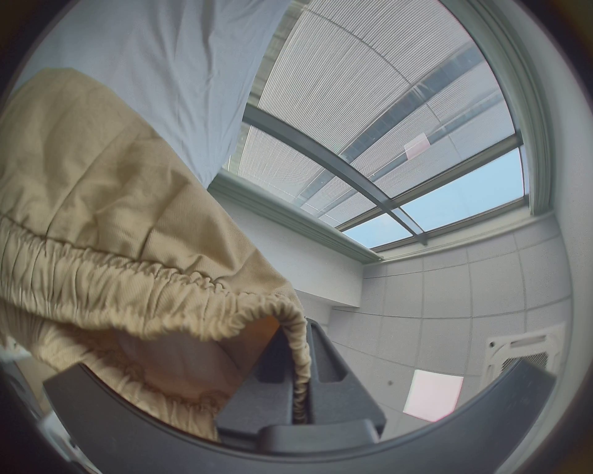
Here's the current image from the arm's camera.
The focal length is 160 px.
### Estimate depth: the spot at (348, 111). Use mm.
937 millimeters.

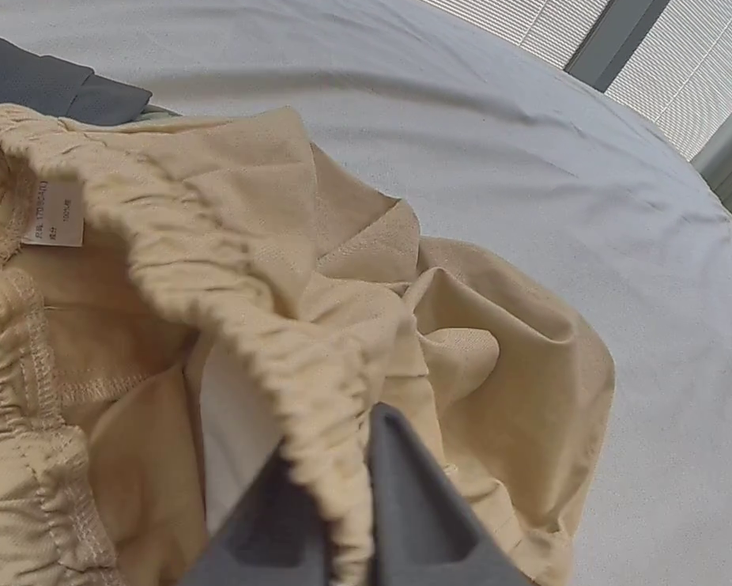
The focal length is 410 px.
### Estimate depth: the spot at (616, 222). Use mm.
482 millimeters.

